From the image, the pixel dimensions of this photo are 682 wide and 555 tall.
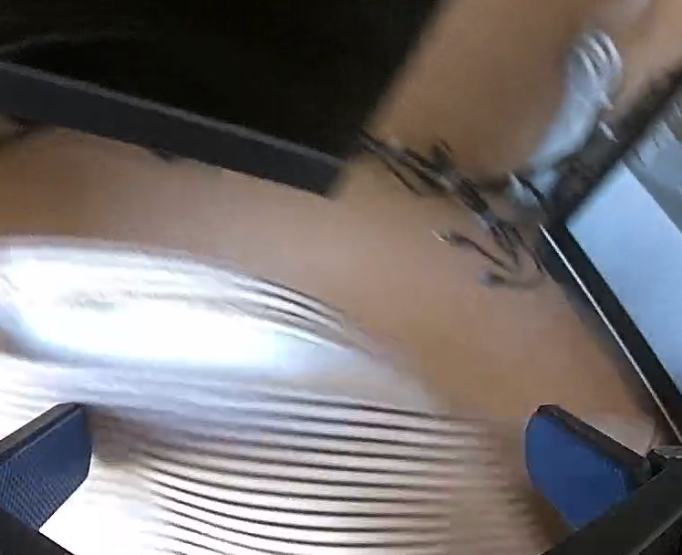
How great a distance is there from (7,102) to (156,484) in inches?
5.24

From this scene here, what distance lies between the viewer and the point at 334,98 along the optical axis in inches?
9.81

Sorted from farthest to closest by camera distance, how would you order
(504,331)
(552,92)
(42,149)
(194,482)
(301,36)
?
(552,92) > (504,331) > (42,149) > (301,36) > (194,482)

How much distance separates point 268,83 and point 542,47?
38.6 cm

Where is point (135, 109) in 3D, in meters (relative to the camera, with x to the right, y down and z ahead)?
(-0.069, -0.056, 0.217)

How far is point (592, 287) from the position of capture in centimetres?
57.4

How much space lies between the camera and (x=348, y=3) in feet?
0.74

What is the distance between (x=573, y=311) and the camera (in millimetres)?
575

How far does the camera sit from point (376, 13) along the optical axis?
0.760 feet

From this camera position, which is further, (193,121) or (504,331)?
(504,331)

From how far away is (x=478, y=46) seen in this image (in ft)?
1.68

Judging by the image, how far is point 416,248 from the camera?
0.49 metres

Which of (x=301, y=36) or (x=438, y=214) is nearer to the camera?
(x=301, y=36)

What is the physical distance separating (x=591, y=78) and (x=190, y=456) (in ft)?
1.75

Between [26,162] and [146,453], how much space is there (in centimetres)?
23.4

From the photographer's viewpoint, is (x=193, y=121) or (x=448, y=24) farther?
(x=448, y=24)

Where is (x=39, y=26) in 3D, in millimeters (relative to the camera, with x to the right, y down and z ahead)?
(-92, -76, 183)

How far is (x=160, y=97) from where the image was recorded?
0.22m

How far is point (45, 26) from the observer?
0.604ft

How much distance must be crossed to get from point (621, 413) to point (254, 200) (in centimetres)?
32.6

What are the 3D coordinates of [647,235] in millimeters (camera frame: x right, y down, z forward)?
(266, -33, 547)

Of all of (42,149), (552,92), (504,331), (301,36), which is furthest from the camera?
(552,92)

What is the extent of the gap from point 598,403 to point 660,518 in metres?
0.44
